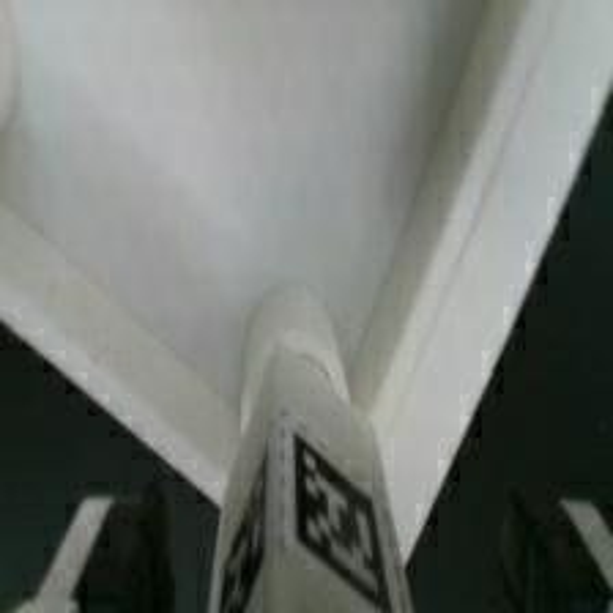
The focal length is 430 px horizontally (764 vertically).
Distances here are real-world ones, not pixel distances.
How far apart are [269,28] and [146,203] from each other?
0.165 ft

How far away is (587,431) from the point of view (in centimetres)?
17.0

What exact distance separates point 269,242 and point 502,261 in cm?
7.2

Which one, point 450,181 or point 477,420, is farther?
point 477,420

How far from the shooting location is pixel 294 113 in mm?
138

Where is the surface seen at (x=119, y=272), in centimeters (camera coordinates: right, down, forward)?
(-6.3, -0.5, 14.3)

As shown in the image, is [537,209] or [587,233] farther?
[587,233]

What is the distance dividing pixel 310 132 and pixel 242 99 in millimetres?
22

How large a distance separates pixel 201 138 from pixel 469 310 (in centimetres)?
8.7

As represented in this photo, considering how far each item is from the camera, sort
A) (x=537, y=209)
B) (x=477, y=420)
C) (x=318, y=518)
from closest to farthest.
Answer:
(x=318, y=518) → (x=537, y=209) → (x=477, y=420)

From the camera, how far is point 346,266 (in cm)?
14.8

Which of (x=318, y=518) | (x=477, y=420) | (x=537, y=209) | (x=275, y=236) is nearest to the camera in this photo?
(x=318, y=518)

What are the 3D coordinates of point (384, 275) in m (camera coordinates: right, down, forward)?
(0.025, -0.005, 0.149)

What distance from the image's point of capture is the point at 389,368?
5.05 inches

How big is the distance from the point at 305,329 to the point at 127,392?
0.052 metres

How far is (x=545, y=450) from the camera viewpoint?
170 mm

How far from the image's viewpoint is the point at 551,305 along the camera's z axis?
0.521 ft

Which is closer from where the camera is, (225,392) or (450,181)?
(450,181)

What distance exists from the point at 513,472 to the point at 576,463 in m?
0.026

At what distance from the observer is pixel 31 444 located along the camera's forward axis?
154mm

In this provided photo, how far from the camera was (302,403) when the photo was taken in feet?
0.325

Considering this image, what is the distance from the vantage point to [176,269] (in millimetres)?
144

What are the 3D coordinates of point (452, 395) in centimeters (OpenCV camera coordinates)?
(4.3, 1.6, 13.1)
